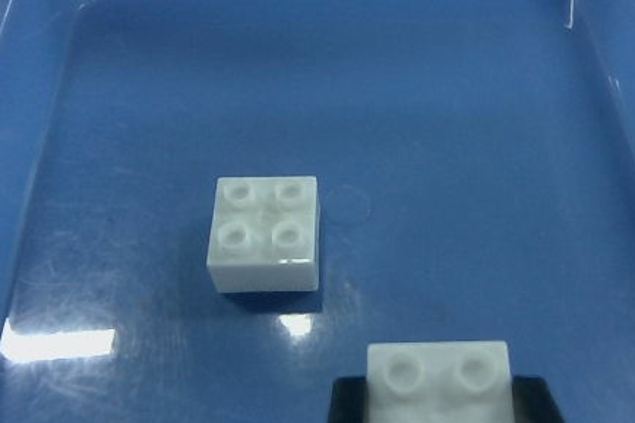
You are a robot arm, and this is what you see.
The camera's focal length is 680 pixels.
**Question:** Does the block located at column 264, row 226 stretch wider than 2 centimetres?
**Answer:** Yes.

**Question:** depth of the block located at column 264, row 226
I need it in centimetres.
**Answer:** Estimated at 21.0 centimetres.

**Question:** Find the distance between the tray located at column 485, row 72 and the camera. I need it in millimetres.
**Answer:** I'd estimate 276 millimetres.

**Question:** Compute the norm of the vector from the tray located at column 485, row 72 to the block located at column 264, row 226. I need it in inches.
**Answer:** They're about 4.6 inches apart.

